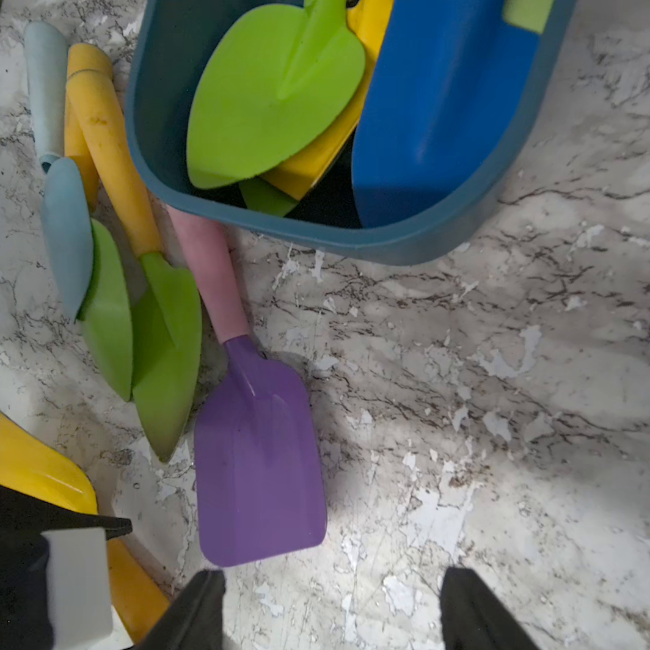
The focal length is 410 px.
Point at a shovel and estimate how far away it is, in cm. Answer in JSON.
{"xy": [167, 311], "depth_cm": 23.3}
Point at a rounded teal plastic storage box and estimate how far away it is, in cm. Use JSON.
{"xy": [182, 29], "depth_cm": 18.3}
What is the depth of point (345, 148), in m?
0.192
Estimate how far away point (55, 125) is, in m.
0.258
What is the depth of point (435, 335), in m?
0.184
